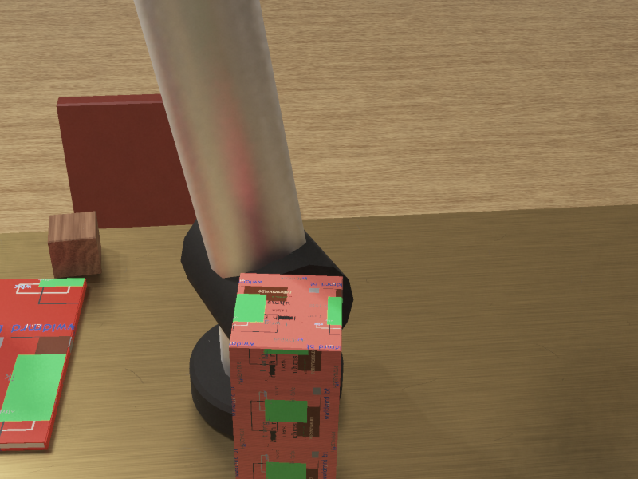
Measured from the camera, the closer of the spot at pixel (87,131) and the box at (286,375) is the box at (286,375).
Of the cube at (74,244) and the spot at pixel (348,438), the one with the larger depth is the cube at (74,244).
From the camera, the spot at pixel (565,359) is more distant than the spot at pixel (320,367) by 278 mm.
The spot at pixel (327,286) is at a depth of 626 mm.
From the lens, the spot at pixel (194,379) is about 789 mm away.
